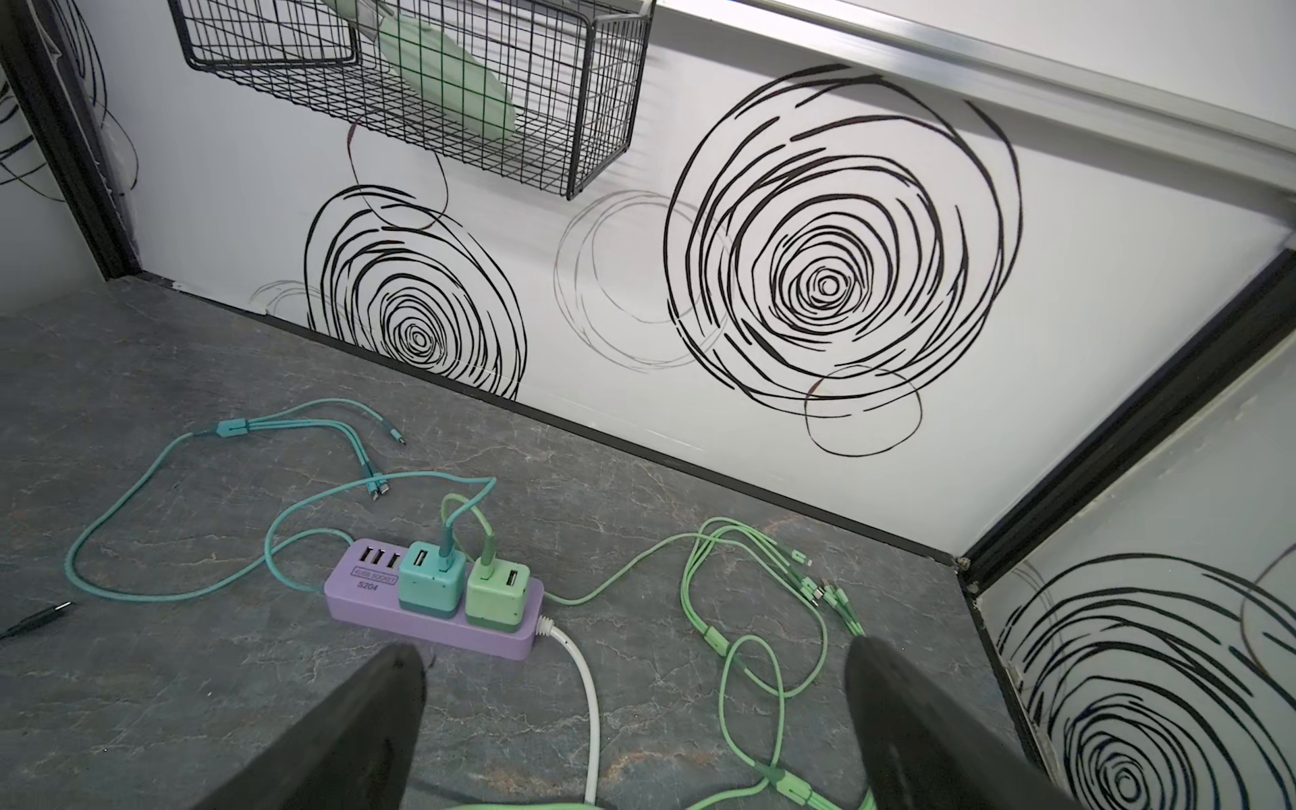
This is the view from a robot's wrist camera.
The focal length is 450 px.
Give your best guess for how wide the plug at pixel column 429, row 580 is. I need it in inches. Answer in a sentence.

The plug at pixel column 429, row 580 has a width of 1.8in.

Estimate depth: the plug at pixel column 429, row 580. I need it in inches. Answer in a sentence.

The estimated depth of the plug at pixel column 429, row 580 from the camera is 12.3in.

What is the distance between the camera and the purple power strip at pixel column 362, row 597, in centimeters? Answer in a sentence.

The camera is separated from the purple power strip at pixel column 362, row 597 by 33.6cm.

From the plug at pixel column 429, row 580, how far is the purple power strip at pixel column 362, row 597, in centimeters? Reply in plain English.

Straight-line distance, the plug at pixel column 429, row 580 to the purple power strip at pixel column 362, row 597: 6.9cm.

